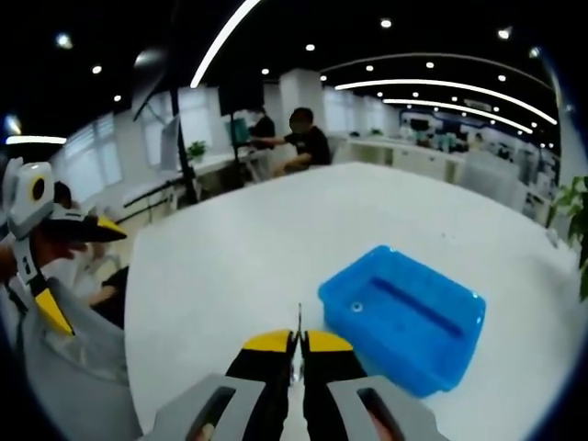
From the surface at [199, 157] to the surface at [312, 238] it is 291 cm.
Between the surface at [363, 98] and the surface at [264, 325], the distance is 574 cm.
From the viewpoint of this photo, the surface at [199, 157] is 257 cm away.
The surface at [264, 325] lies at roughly 22 cm from the camera.
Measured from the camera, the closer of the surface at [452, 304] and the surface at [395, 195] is the surface at [452, 304].
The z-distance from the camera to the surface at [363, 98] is 412 cm.
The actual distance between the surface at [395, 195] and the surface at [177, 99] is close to 99 cm.
